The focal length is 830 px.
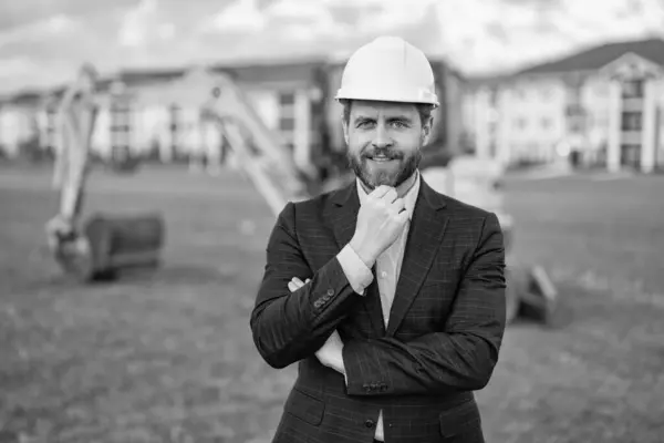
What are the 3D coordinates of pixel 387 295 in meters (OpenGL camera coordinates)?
(0.13, -0.18, -1.98)

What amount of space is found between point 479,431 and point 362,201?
0.65m

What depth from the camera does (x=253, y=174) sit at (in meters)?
9.09

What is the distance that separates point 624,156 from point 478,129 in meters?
14.8

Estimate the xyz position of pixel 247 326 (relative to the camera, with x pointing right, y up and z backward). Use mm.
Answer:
(-860, -1062, -8391)

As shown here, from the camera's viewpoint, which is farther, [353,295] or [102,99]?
[102,99]

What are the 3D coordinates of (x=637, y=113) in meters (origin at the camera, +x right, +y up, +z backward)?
(21.00, 7.41, -56.69)

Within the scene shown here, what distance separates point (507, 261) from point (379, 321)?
22.7 ft

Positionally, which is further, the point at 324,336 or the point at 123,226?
the point at 123,226

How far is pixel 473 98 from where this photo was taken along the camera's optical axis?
68.5m

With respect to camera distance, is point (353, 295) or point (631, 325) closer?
point (353, 295)

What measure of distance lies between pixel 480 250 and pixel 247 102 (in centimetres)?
767

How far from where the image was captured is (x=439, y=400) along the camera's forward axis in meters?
2.01

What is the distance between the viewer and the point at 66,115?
445 inches

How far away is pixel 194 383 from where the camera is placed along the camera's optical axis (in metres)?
6.23

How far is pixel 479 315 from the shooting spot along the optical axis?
2027 millimetres

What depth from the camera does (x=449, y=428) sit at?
1.97 meters

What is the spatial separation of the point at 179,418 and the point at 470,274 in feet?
12.5

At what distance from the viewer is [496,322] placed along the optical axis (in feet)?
6.75

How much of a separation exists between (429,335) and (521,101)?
69.6 metres

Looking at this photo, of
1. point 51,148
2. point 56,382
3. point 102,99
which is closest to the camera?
point 56,382

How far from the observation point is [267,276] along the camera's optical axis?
210 centimetres

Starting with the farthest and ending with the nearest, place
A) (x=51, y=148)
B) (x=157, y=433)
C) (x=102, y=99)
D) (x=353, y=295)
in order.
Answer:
(x=51, y=148)
(x=102, y=99)
(x=157, y=433)
(x=353, y=295)
